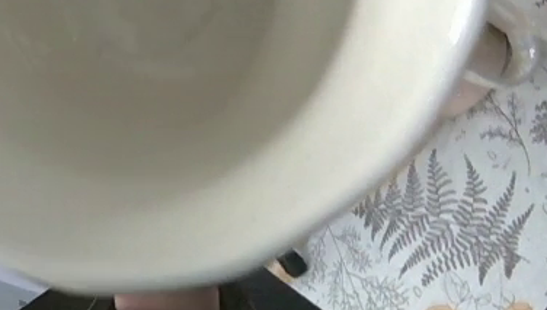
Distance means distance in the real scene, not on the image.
Calculate the distance from the spot at (322, 283) to the spot at (303, 271).
3 centimetres
Report the depth value at the spot at (322, 283).
55 centimetres
The spot at (188, 253) is how far from the camera?
8 centimetres
camera to the spot at (457, 37) distance pls
7 centimetres
Which sits in front relative to the camera, the spot at (333, 251) or the spot at (533, 162)?
The spot at (533, 162)
Find the distance between the spot at (303, 271) and the camera.
57 centimetres
Estimate the distance that separates the spot at (131, 25) and the spot at (188, 253).
5 centimetres
what is distance of the spot at (131, 25) to the camera
10 centimetres
